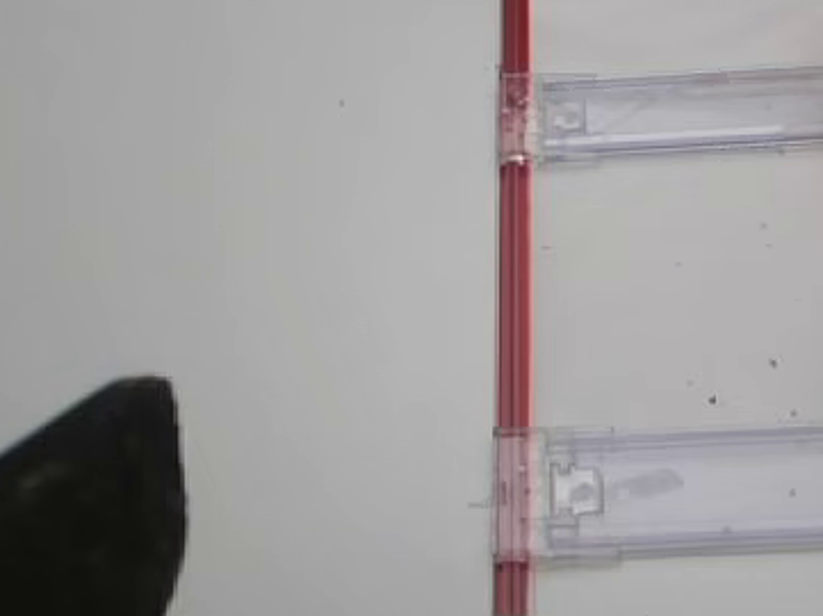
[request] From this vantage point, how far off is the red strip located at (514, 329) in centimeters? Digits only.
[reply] 36.4
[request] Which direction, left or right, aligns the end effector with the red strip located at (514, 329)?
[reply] left
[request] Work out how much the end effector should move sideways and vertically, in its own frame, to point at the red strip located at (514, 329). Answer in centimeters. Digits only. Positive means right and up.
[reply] -1.3, -10.4
